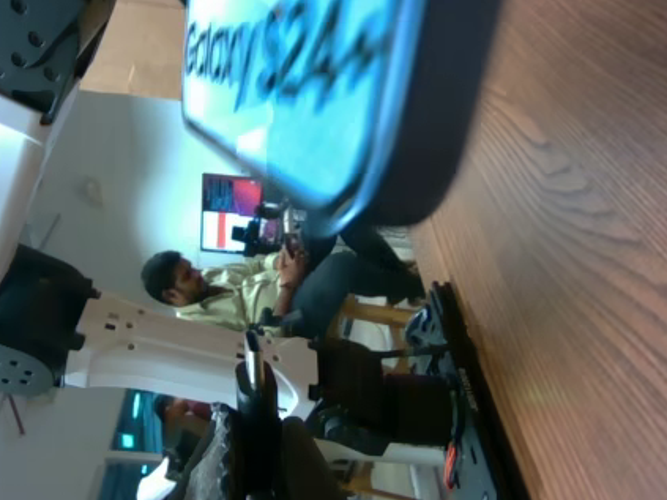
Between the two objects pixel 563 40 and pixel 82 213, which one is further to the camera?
pixel 82 213

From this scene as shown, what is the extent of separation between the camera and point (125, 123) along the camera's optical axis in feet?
12.414

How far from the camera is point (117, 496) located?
428.2 centimetres

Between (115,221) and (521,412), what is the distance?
13.855 ft

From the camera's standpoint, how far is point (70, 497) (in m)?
4.059

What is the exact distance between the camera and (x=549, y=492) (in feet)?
1.212

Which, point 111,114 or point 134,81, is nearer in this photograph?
point 134,81

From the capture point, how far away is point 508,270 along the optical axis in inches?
18.13

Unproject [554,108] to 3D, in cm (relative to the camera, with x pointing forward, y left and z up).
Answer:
(42.0, -17.0, 11.1)

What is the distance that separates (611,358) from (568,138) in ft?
0.535

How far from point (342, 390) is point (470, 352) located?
0.144 m

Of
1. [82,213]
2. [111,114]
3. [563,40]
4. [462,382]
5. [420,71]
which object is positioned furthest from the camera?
[82,213]

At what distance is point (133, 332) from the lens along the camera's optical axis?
369mm

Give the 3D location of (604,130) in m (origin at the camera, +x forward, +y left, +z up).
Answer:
(0.360, -0.178, 0.079)

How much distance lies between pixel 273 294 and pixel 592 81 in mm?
1670

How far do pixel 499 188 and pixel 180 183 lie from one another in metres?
3.755

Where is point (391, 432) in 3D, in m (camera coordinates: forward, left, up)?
(0.437, -0.048, -0.154)

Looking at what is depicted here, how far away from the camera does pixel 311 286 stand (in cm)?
182.8

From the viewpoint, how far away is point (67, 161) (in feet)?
12.745

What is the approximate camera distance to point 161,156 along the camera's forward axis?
3.880 m

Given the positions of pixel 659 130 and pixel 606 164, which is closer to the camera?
pixel 659 130

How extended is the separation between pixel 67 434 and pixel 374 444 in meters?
4.769

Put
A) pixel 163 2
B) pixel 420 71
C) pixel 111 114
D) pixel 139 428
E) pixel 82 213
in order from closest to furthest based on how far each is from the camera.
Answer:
pixel 420 71 < pixel 163 2 < pixel 111 114 < pixel 82 213 < pixel 139 428
